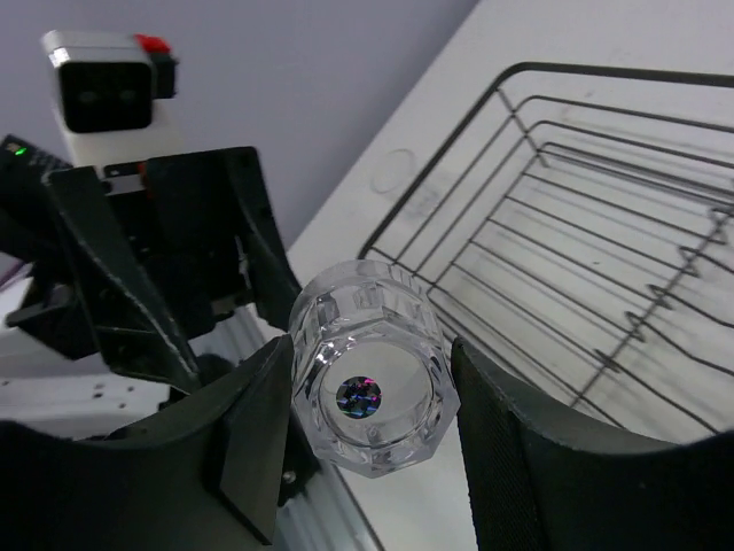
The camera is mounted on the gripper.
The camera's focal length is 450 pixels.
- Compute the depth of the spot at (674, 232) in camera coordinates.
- approx. 364 mm
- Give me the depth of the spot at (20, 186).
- approx. 252 mm
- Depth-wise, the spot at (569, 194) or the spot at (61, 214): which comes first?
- the spot at (61, 214)
